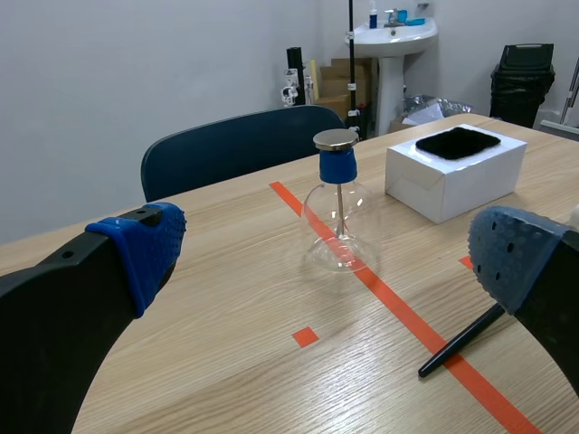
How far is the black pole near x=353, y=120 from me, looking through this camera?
219.9 centimeters
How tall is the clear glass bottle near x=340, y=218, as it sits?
15.4 centimeters
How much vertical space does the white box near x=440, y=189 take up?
7.9 centimeters
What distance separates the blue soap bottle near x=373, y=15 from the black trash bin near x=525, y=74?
98.6 centimeters
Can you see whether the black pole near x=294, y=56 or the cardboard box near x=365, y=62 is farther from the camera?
the cardboard box
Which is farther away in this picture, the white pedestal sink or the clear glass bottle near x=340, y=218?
the white pedestal sink
